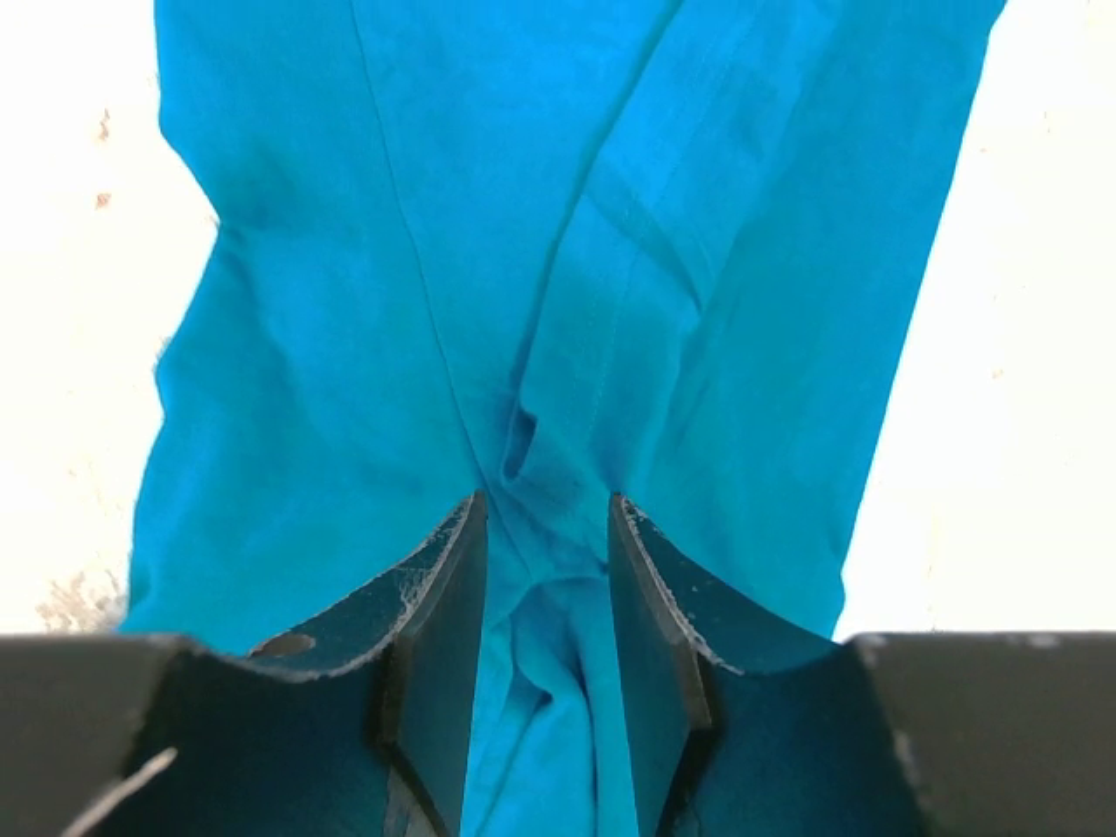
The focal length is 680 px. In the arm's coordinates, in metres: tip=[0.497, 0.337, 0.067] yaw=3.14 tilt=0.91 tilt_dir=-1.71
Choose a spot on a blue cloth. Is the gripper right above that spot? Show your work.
Blue cloth: pixel (551, 257)
Where the gripper would land: (528, 503)
Offset right in the picture ≈ 0.007 m
Offset up in the picture ≈ 0.066 m
Picture right, in the arm's axes = (cos(yaw), sin(yaw)) = (cos(3.14), sin(3.14)) = (-1.000, 0.002)
Picture up, in the arm's axes = (-sin(yaw), cos(yaw)) = (-0.002, -1.000)
Move = offset right × picture right + offset up × picture up = 0.007 × (-1.000, 0.002) + 0.066 × (-0.002, -1.000) = (-0.007, -0.066) m
Goal = tip + move = (0.497, 0.337) + (-0.007, -0.066) = (0.490, 0.271) m
Distance to move = √((-0.007)² + (-0.066)²) = 0.066 m
Lined up (within 0.02 m)? 0.066 ≥ 0.02, so no
